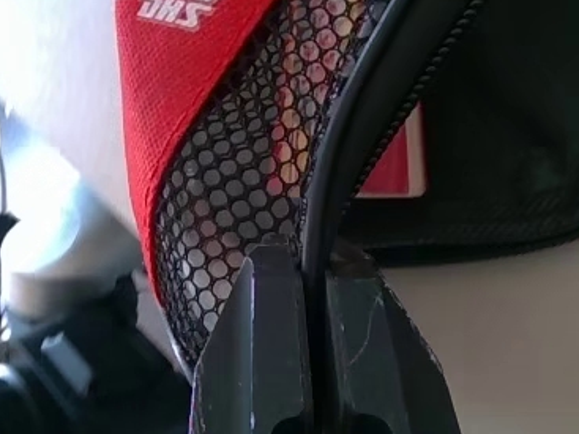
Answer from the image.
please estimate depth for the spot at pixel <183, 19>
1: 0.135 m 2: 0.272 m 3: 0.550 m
1

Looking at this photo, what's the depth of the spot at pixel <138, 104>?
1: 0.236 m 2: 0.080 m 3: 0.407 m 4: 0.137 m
4

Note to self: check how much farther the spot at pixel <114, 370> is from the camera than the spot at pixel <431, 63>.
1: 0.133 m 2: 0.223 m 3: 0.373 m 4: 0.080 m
2

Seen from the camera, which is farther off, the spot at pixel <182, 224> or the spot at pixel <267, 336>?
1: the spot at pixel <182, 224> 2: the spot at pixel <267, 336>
1

